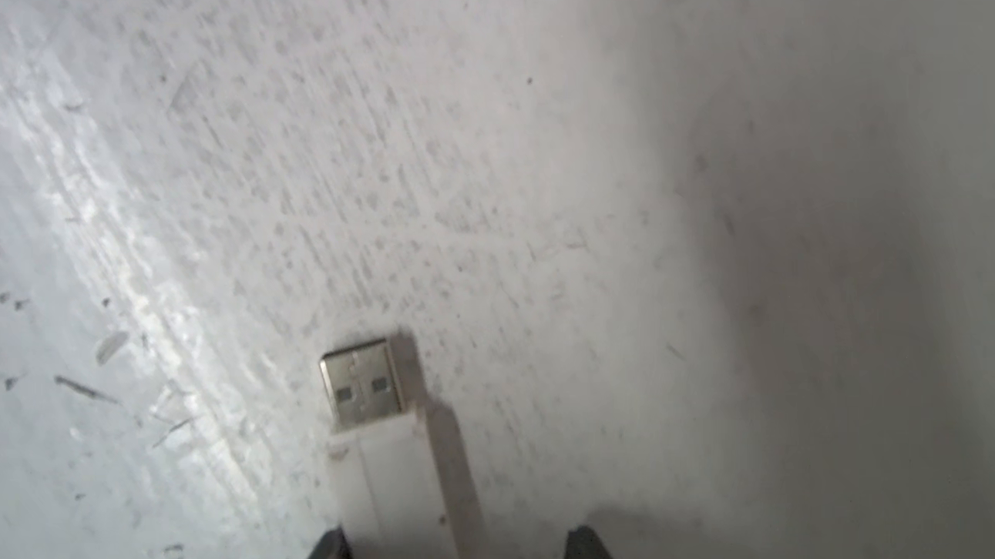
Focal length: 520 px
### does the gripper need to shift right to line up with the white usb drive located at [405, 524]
no

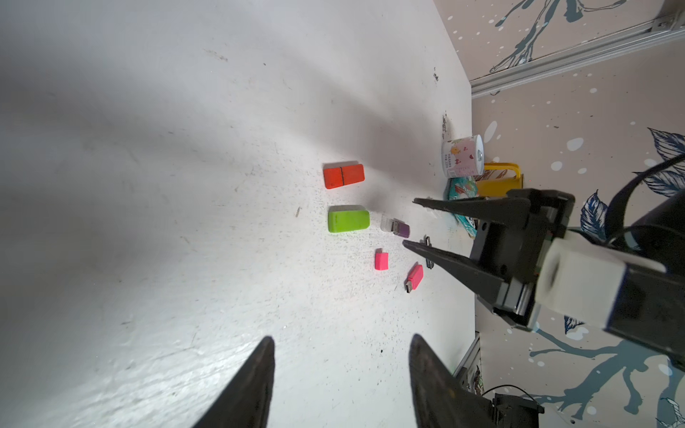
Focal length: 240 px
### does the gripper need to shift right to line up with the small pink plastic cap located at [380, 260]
yes

